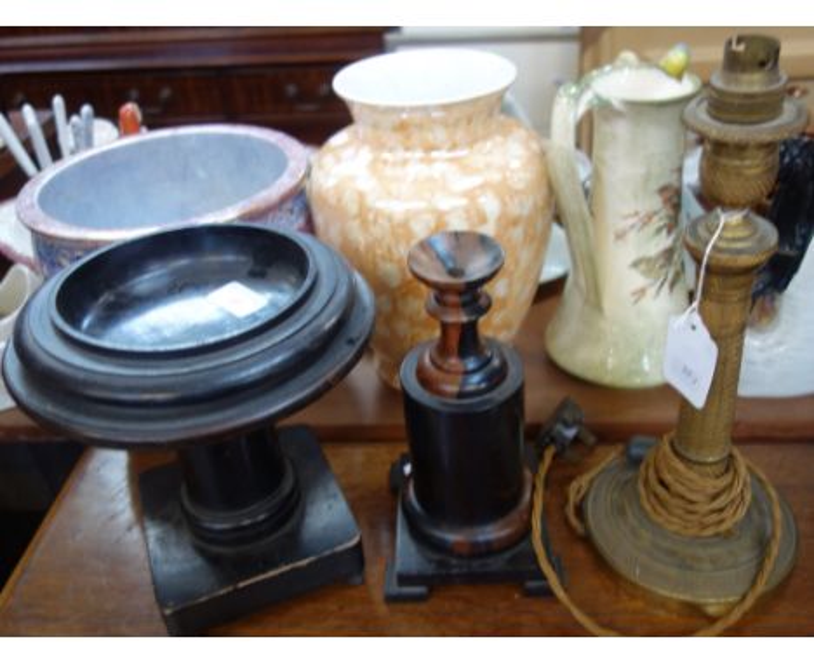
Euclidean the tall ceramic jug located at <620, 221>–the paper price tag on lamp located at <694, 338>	0.18 metres
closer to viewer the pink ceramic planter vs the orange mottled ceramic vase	the orange mottled ceramic vase
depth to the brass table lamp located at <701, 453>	0.84 metres
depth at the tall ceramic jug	0.95 metres
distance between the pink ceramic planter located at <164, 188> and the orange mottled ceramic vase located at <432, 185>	0.29 metres
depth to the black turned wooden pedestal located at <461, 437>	0.82 metres
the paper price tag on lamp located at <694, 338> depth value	0.79 metres
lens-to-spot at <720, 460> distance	0.84 metres
